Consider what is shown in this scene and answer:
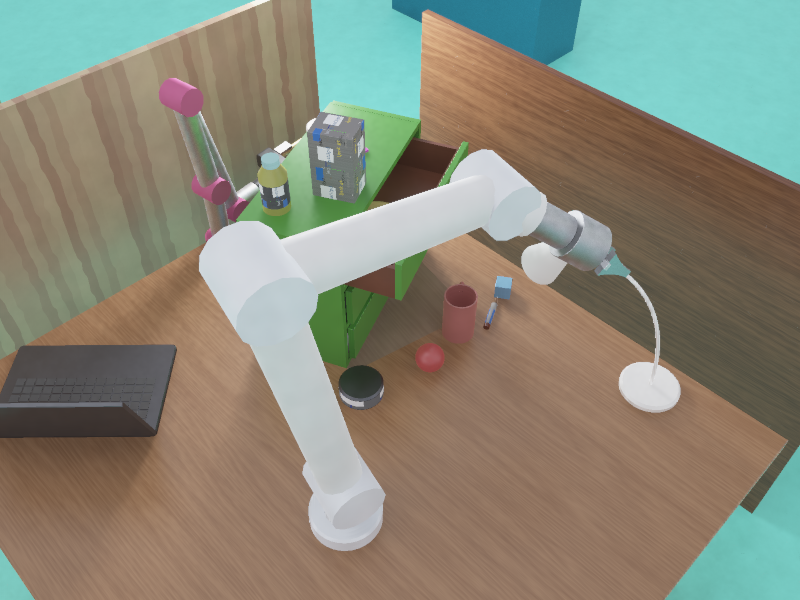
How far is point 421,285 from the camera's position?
5.504 ft

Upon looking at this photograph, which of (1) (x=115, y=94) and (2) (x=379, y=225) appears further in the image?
(1) (x=115, y=94)

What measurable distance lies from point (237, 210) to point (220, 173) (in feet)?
0.391

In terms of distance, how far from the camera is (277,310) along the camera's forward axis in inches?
31.73

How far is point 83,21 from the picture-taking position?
372.9 cm

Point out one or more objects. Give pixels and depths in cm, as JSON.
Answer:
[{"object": "ball", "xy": [429, 357], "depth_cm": 147.7}, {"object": "laptop", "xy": [86, 382], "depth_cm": 147.8}]

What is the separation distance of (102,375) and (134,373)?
0.060 metres

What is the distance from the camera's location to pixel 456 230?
103.4 cm

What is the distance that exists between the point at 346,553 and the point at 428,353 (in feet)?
1.324

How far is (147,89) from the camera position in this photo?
1.595m

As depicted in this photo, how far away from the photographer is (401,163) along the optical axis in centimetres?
161.1

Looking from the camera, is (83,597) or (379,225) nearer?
(379,225)

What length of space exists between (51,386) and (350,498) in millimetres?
676

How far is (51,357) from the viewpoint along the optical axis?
1.521m

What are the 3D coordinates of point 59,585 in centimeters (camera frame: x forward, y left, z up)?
(122.2, 53.5, -44.9)

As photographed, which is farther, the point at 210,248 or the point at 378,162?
the point at 378,162

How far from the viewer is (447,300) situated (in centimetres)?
154.7

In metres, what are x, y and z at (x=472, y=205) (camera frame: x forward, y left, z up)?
(1.047, -0.098, 0.127)
